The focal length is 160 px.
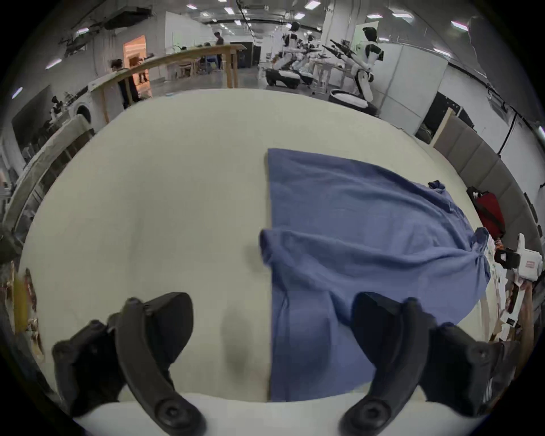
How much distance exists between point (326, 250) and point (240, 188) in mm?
133

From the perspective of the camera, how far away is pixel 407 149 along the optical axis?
18.00 inches

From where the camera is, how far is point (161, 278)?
0.13 meters

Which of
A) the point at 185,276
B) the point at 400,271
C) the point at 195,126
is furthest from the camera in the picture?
the point at 195,126

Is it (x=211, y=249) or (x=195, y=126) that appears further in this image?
(x=195, y=126)

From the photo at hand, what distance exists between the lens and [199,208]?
0.610 feet

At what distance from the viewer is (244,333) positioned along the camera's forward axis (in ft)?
0.39

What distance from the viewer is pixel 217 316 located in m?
0.12

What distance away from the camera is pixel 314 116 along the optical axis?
0.44 meters

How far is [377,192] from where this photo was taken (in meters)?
0.23

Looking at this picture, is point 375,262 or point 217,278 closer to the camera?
point 217,278

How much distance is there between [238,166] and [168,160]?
5.18 inches

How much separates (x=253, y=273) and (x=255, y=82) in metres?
4.38

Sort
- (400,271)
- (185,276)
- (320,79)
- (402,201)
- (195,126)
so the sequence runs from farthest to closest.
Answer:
(320,79), (195,126), (402,201), (400,271), (185,276)

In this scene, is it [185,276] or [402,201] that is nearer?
[185,276]

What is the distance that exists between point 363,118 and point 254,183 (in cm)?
71.0

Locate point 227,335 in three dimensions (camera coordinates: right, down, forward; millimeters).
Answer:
(-41, 105, 116)

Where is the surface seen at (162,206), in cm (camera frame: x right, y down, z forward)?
(-14.5, -1.6, 18.1)

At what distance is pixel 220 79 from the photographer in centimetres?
318.0

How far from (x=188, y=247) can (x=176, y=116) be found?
0.44 m

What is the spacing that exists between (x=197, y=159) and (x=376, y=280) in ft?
1.05

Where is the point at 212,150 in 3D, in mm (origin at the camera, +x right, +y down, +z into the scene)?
(-108, -120, 259)

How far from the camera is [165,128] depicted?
12.39 inches
